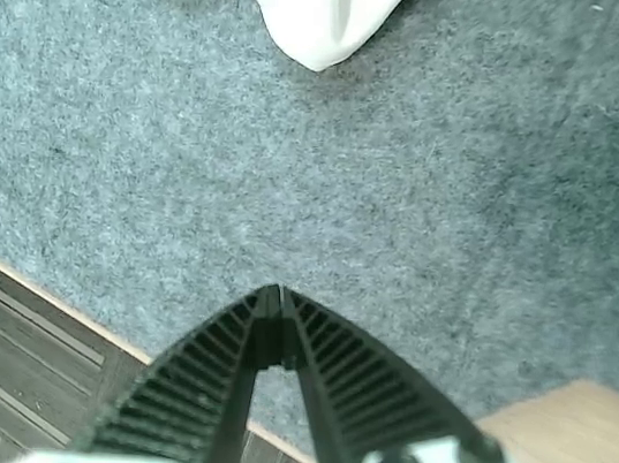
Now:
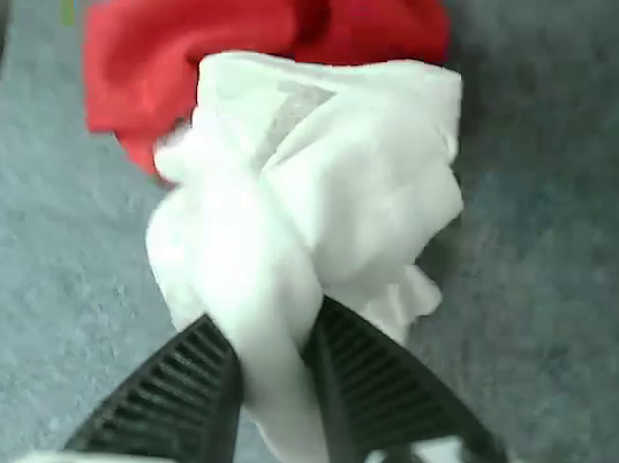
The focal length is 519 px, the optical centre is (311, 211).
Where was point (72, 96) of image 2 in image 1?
out of view
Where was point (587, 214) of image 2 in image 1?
out of view
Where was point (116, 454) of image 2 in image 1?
on the gripper
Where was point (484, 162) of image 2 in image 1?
out of view
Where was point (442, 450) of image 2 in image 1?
on the gripper
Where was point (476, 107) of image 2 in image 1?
out of view
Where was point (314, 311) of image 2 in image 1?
moved
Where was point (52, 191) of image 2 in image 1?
out of view
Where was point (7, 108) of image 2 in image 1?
out of view
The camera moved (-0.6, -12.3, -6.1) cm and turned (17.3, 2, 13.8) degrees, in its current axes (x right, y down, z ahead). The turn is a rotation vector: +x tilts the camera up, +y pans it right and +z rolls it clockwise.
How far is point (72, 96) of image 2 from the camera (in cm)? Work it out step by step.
In image 1: out of view, so can't triangulate
Estimated depth ≈ 38.1 cm
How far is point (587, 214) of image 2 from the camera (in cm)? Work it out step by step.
In image 1: out of view, so can't triangulate
Estimated depth ≈ 26.1 cm
